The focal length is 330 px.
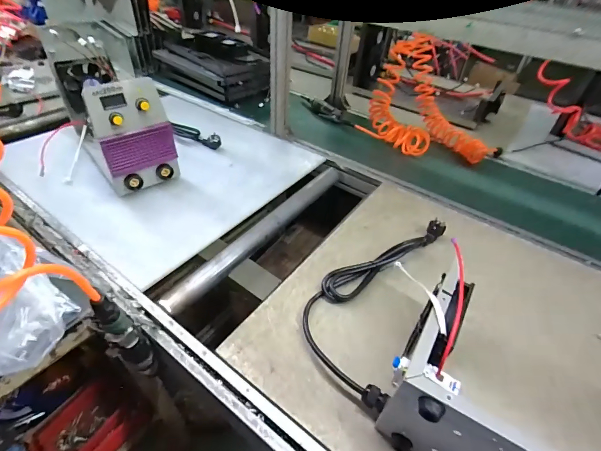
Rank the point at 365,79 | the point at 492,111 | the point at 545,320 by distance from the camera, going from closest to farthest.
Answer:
1. the point at 545,320
2. the point at 492,111
3. the point at 365,79

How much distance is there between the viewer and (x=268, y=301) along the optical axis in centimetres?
58.2

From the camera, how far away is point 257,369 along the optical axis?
0.488 m

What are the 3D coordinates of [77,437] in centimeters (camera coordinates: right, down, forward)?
(-48.6, 46.2, 71.6)

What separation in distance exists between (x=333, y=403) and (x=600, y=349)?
475 mm

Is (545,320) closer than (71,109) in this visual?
Yes

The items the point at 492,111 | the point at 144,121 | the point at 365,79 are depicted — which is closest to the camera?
the point at 144,121

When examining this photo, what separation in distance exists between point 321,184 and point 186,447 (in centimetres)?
90.1

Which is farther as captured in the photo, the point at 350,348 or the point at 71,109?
the point at 71,109

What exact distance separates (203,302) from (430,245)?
2.625 ft

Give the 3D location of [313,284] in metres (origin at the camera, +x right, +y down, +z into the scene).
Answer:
(0.023, 0.110, 0.615)

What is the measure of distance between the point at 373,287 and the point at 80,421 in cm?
71.8

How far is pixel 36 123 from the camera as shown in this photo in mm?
1078

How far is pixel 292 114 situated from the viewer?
122.9cm

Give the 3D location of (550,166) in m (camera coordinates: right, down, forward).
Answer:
(0.785, -0.186, 1.032)

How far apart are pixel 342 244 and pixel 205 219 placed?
30.5 centimetres

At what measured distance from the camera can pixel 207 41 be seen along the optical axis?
1.333m

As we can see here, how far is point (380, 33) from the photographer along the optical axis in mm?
1263

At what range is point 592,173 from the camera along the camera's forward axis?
888 millimetres

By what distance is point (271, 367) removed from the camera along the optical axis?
19.41 inches

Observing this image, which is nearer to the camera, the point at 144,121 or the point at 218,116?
the point at 144,121

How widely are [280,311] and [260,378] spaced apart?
0.114 meters

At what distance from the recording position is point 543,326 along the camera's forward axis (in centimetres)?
59.9
